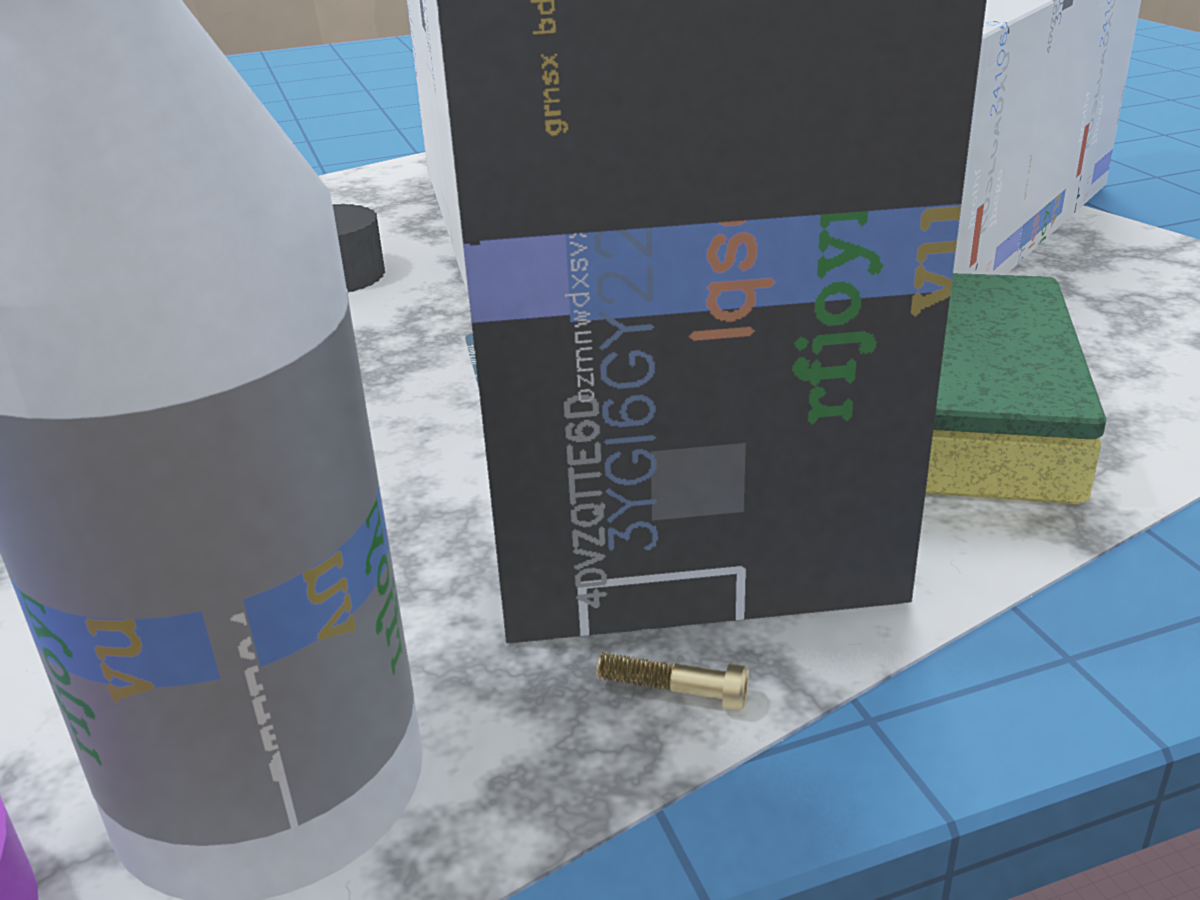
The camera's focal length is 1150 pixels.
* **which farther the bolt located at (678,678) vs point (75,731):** the bolt located at (678,678)
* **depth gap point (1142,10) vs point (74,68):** 135 in
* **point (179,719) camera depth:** 7 in
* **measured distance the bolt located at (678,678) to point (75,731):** 4 in
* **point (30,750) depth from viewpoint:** 9 in
